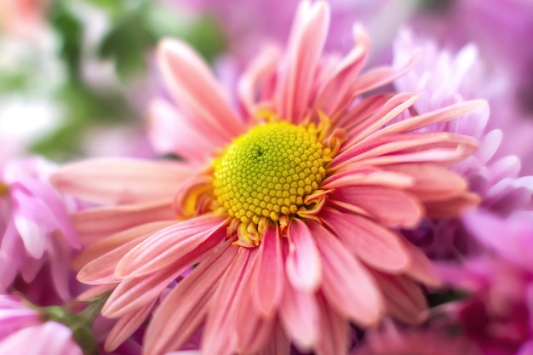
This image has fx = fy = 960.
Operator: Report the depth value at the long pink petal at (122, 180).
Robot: Roughly 14.9 cm.
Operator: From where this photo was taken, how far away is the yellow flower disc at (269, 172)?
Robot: Somewhere near 13.3 cm.
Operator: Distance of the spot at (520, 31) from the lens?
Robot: About 17.5 cm.
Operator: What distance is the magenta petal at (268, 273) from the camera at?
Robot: Roughly 12.1 cm from the viewpoint.
